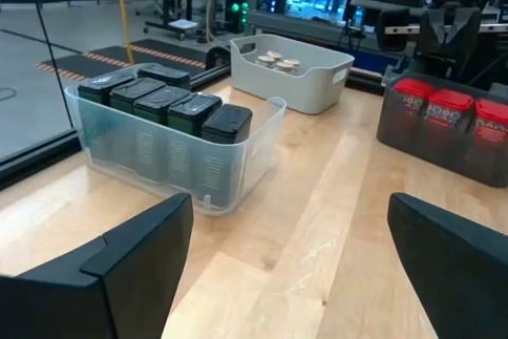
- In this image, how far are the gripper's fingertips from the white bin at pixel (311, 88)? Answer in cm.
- The separation between the fingertips and the white bin at pixel (311, 88) measures 44 centimetres.
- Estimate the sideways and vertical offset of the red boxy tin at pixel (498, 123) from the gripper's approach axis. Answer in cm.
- To center the red boxy tin at pixel (498, 123) on the tool axis, the gripper moves 28 centimetres right and 5 centimetres down.
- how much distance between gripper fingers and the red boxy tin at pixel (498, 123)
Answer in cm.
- From the end effector fingertips to the red boxy tin at pixel (498, 123) it is 41 centimetres.
